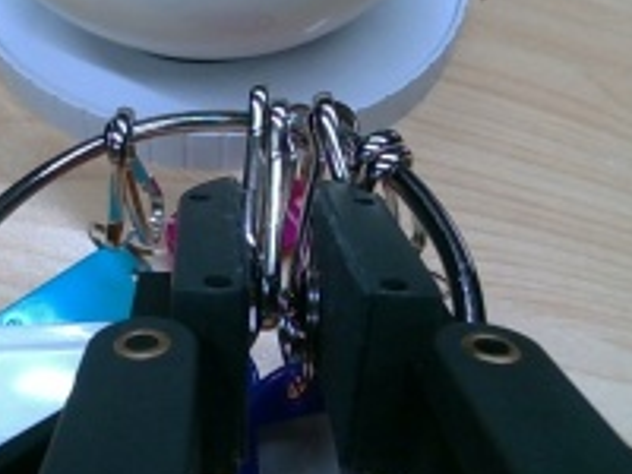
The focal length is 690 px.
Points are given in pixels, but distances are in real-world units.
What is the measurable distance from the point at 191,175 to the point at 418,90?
75 millimetres

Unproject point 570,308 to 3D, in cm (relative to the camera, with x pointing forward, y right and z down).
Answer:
(19.0, 6.5, 1.8)

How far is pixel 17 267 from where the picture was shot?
0.564ft

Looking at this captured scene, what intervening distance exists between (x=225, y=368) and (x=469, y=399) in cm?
2.7

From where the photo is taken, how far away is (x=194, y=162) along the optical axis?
0.633ft

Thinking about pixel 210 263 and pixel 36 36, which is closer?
pixel 210 263

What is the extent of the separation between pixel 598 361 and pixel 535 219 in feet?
0.14

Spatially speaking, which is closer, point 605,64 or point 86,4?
point 86,4

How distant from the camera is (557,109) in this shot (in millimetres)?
228

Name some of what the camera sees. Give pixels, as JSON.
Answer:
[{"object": "metal key ring", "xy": [26, 216]}]

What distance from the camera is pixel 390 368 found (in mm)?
80

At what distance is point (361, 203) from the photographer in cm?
10.3

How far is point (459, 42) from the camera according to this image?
23.8 centimetres

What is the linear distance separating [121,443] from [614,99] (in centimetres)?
21.7

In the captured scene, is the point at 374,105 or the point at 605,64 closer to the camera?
the point at 374,105

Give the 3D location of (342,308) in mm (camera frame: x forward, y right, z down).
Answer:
(86, 3, 9)

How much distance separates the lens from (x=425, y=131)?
215 mm

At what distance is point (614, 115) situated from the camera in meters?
0.23
